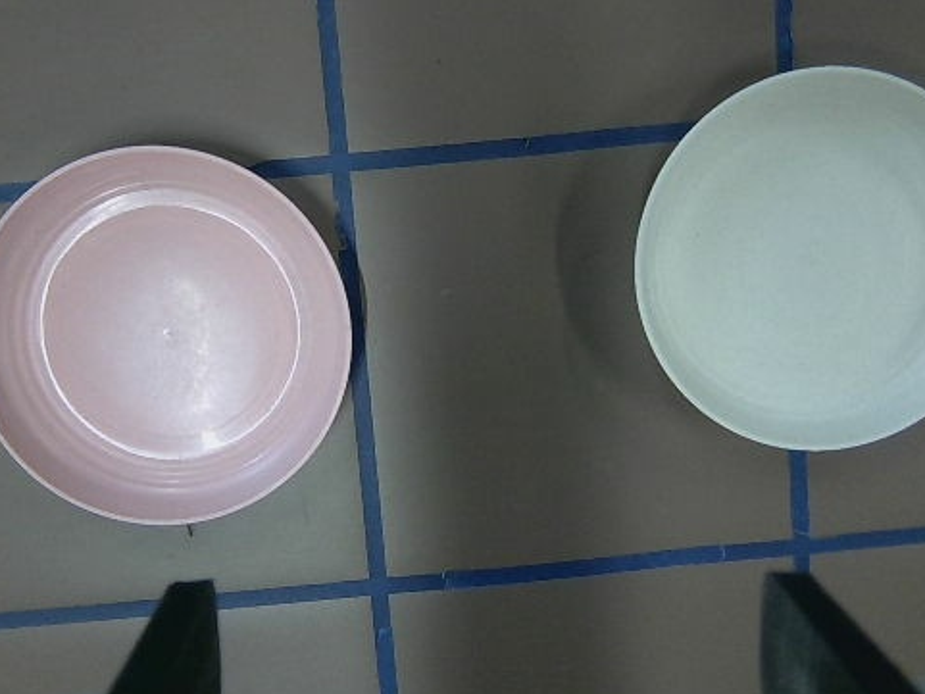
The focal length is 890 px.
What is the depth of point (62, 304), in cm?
48.6
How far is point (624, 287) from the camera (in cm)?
49.2
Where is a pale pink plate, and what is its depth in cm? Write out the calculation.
Location: (158, 333)
Opposite edges: (157, 147), (157, 525)
Apparent size = 525 - 147 = 378 px
True size ≈ 20.6 cm
Distance = focal length · true size / apparent size = 890 · 20.6 / 378 = 48.5 cm
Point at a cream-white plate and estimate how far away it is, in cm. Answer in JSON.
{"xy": [824, 254], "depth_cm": 48.5}
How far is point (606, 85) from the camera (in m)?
0.48
